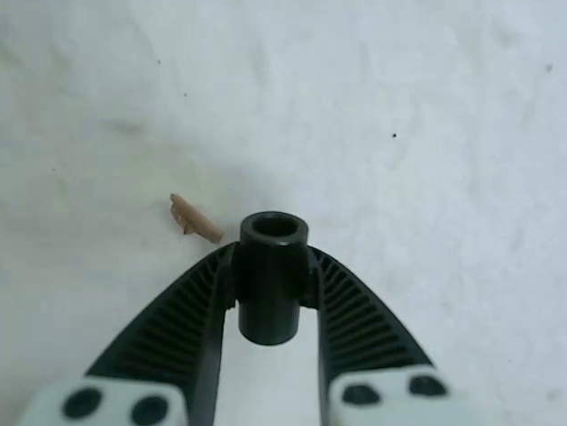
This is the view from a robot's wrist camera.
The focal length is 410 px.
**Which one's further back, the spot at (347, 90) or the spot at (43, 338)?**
It would be the spot at (43, 338).

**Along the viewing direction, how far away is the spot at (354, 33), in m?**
Looks like 0.126 metres.

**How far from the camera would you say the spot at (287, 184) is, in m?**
It's roughly 0.137 metres from the lens.

